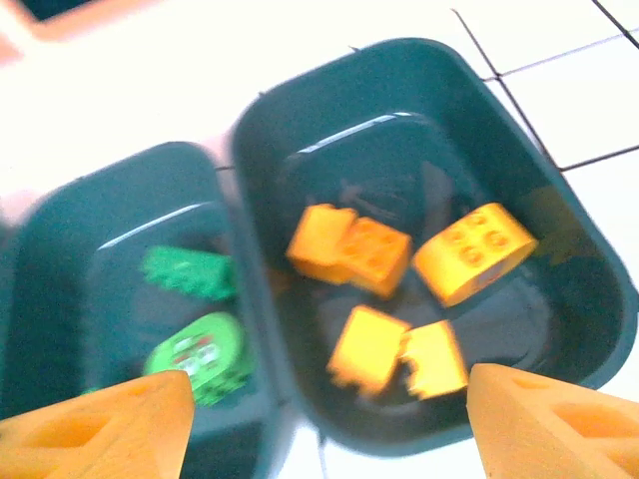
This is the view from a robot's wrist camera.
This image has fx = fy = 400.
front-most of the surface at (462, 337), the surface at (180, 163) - the surface at (462, 337)
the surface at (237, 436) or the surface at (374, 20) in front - the surface at (237, 436)
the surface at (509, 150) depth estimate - 22.4 centimeters
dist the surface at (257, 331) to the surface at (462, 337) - 12.3 centimeters
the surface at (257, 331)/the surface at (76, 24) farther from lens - the surface at (76, 24)
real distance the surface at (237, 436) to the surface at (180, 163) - 19.0 centimeters
